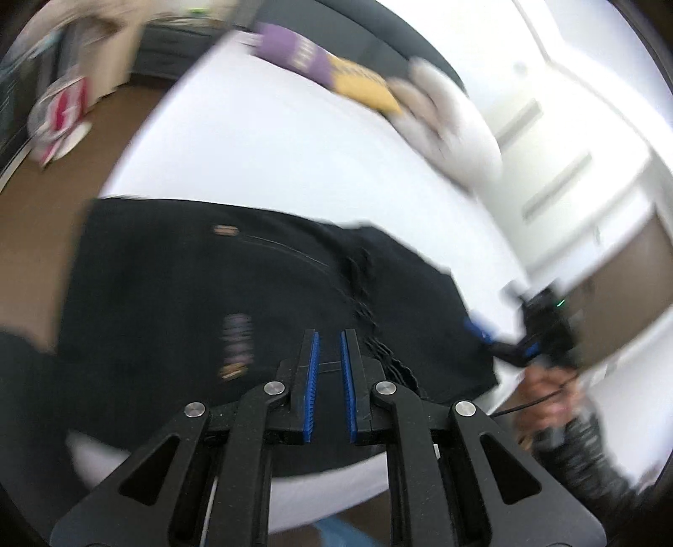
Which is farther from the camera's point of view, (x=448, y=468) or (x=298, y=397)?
(x=298, y=397)

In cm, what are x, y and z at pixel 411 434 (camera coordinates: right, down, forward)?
(2.2, 4.4, 5.9)

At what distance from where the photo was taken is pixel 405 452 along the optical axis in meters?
0.053

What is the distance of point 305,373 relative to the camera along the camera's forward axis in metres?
0.092

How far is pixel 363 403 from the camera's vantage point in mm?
78

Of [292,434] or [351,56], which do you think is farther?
[351,56]

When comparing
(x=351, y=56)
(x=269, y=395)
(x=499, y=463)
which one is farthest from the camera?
(x=351, y=56)

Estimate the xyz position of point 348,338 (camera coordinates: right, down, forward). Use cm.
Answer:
(0.8, 3.0, 11.7)

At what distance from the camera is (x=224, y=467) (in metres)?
0.046

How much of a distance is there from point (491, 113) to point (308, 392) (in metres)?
3.025

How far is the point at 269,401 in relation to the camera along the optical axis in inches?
2.90

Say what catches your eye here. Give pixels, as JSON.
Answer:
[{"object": "pants", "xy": [202, 320]}, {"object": "white bed", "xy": [269, 151]}]

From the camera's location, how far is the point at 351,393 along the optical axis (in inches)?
3.32

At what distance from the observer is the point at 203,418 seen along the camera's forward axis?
6.4cm

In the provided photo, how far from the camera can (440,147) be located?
3.730 ft

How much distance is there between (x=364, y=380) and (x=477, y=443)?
0.047 metres
